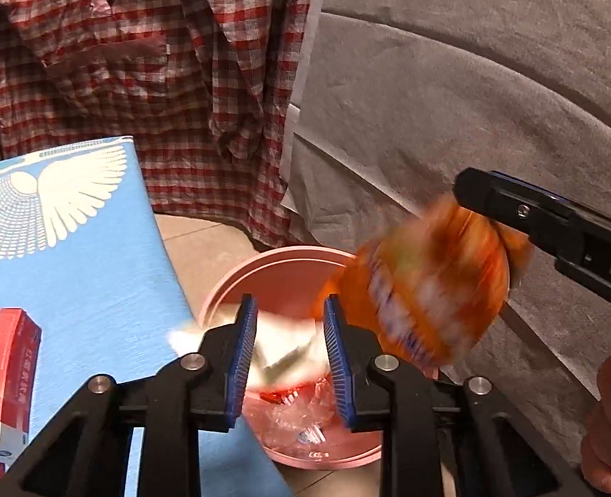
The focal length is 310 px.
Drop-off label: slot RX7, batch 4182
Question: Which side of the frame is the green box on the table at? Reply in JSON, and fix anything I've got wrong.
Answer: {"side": "left", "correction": "the box is red, not green"}

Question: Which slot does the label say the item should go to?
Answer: slot RX7

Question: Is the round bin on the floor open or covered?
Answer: open, no lid on

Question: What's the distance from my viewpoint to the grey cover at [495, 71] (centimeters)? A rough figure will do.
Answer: It's 20 cm away.

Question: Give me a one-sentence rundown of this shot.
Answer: A black gripper with blue-ridged fingertips is over a round pink bin holding some litter, with a blurry orange packet beside it, a blue-covered table on the left, and checked and grey fabric behind.

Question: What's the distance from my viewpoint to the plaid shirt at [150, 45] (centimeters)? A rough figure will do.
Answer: It's about 42 cm away.

